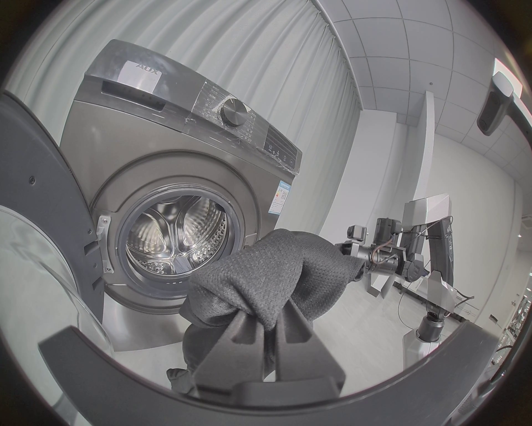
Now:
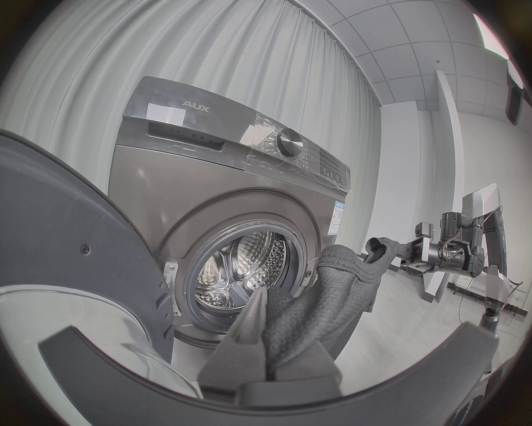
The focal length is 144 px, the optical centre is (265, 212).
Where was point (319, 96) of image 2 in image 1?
[299, 85]
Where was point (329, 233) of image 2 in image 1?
[270, 211]
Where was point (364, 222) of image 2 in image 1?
[322, 212]
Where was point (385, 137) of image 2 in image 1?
[357, 140]
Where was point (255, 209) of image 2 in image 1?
[189, 172]
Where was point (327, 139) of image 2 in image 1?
[297, 127]
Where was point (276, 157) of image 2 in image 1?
[216, 124]
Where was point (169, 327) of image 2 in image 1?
[98, 279]
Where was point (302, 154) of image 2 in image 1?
[247, 126]
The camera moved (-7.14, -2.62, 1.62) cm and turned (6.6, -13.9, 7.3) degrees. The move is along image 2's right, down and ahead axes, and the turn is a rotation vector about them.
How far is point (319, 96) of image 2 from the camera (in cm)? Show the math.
In image 1: (299, 85)
Lens distortion: too large to triangulate
Estimated depth ≈ 100.4 cm
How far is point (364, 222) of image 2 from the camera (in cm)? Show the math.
In image 1: (322, 212)
Lens distortion: too large to triangulate
Estimated depth ≈ 197.7 cm
